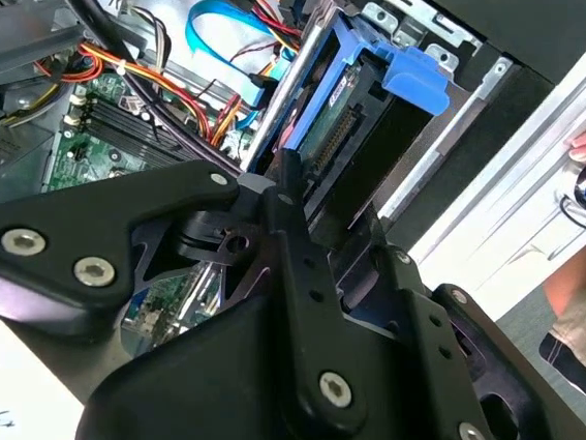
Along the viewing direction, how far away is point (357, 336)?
Its depth is about 9 cm.
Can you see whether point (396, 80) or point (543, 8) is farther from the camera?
That's point (543, 8).
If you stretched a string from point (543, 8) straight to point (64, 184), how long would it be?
Around 40 cm.
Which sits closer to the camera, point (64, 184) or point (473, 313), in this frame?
It's point (473, 313).
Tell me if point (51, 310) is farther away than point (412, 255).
Nope.
